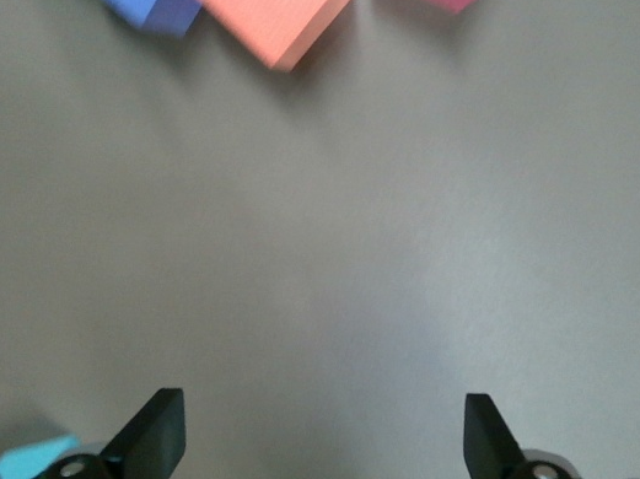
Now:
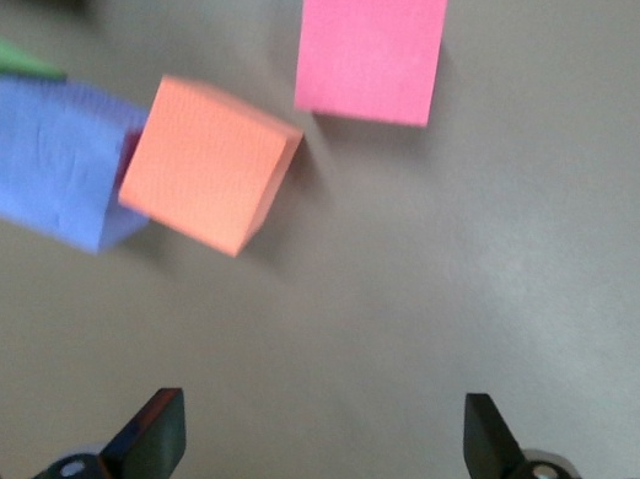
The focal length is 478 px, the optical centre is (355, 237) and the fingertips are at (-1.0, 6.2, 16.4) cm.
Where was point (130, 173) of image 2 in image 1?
out of view
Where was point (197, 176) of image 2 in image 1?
out of view
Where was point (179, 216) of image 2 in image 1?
[233, 10]
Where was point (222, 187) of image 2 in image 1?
out of view
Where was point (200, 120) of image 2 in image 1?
out of view
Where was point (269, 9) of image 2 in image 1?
out of view
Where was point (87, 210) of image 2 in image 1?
out of view
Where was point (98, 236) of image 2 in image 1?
[149, 9]
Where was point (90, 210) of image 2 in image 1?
out of view
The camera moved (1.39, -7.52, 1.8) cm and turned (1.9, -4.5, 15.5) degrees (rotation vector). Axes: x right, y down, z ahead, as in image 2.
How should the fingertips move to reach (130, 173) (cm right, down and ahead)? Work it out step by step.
In image 1: out of view, so can't triangulate
Depth by eye ~ 21.3 cm
Right of the camera = (x - centre x) * depth / focal length = (130 - 355) * 21.3 / 478 = -10.0 cm
Down from the camera = (y - centre y) * depth / focal length = (173 - 237) * 21.3 / 478 = -2.9 cm
Offset = (right, down, depth) - fingertips = (-10.0, -2.9, 21.3) - (-1.0, 6.2, 16.4) = (-9.0, -9.1, 4.9) cm
Between the fingers? no
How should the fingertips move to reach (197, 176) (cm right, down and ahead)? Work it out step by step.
In image 1: out of view, so can't triangulate
Depth by eye ~ 21.3 cm
Right of the camera = (x - centre x) * depth / focal length = (197 - 355) * 21.3 / 478 = -7.0 cm
Down from the camera = (y - centre y) * depth / focal length = (176 - 237) * 21.3 / 478 = -2.7 cm
Offset = (right, down, depth) - fingertips = (-7.0, -2.7, 21.3) - (-1.0, 6.2, 16.4) = (-6.0, -8.9, 4.9) cm
Between the fingers? no
